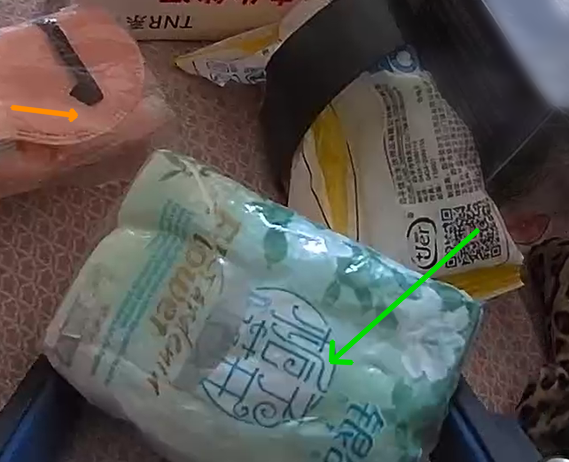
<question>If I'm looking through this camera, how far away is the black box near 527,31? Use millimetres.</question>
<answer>118</answer>
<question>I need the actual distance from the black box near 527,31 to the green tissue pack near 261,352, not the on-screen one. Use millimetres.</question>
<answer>98</answer>
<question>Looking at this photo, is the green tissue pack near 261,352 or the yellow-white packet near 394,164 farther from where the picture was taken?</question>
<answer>yellow-white packet</answer>
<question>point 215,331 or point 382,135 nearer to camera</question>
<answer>point 215,331</answer>
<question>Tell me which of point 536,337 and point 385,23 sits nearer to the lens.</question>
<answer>point 385,23</answer>
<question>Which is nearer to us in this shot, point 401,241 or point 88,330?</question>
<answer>point 88,330</answer>
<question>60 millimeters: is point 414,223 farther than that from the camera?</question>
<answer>yes</answer>
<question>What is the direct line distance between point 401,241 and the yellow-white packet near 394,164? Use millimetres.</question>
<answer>18</answer>
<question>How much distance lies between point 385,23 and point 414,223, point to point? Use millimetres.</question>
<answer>49</answer>
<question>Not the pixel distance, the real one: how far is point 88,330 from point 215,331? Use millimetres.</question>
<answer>24</answer>
